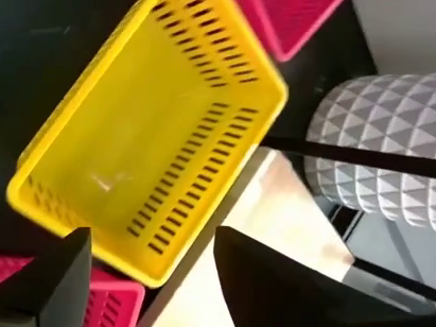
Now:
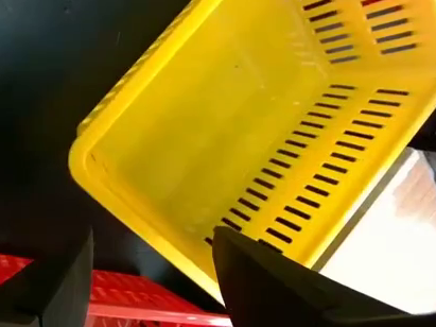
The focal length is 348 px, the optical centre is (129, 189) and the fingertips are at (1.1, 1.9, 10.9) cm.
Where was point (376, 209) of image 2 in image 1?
[246, 195]
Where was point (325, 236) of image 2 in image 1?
[201, 220]
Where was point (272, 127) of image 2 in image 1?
[170, 138]
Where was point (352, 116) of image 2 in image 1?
[225, 128]
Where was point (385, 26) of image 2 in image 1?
[236, 65]
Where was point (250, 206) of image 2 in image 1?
[158, 200]
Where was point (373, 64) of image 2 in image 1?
[236, 89]
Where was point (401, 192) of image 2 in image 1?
[266, 180]
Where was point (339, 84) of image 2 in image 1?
[218, 102]
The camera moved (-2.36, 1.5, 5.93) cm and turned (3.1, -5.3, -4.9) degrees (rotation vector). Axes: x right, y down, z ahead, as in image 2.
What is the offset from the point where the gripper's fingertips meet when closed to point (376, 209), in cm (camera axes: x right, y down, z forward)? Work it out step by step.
Match in image 1: (246, 195)
Lens distortion: small
With the camera's turn undone = (246, 195) rotated by (-3.1, 5.3, 4.9) degrees = (282, 226)
Parallax in x = 282 − 376 = -94 px
Pixels from centre = 282 − 129 = 153 px
Depth = (focal length × move right − pixels from centre × move ahead) ÷ parallax = (348 × (-2.36) − 153 × 5.93) ÷ (-94) = (-821.28 − 907.29) ÷ (-94) = -1728.57 ÷ (-94) = 18.4 cm
Right of the camera = (x − centre x) × depth ÷ focal length = (376 − 129) × 18.4 ÷ 348 = 13.1 cm
Down from the camera = (y − centre y) × depth ÷ focal length = (209 − 189) × 18.4 ÷ 348 = 1.1 cm
Offset = (right, down, depth) − fingertips = (13.1, 1.1, 18.4) − (1.1, 1.9, 10.9) = (12.0, -0.8, 7.5) cm
Between the fingers? no
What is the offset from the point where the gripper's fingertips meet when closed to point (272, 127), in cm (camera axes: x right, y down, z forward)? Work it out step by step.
Match in image 1: (170, 138)
Lens distortion: small
With the camera's turn undone = (170, 138) rotated by (-3.1, 5.3, 4.9) degrees = (206, 162)
Parallax in x = 206 − 272 = -66 px
Pixels from centre = 206 − 129 = 77 px
Depth = (focal length × move right − pixels from centre × move ahead) ÷ parallax = (348 × (-2.36) − 77 × 5.93) ÷ (-66) = (-821.28 − 456.61) ÷ (-66) = -1277.89 ÷ (-66) = 19.4 cm
Right of the camera = (x − centre x) × depth ÷ focal length = (272 − 129) × 19.4 ÷ 348 = 8.0 cm
Down from the camera = (y − centre y) × depth ÷ focal length = (127 − 189) × 19.4 ÷ 348 = -3.5 cm
Offset = (right, down, depth) − fingertips = (8.0, -3.5, 19.4) − (1.1, 1.9, 10.9) = (6.9, -5.4, 8.5) cm
Between the fingers? no
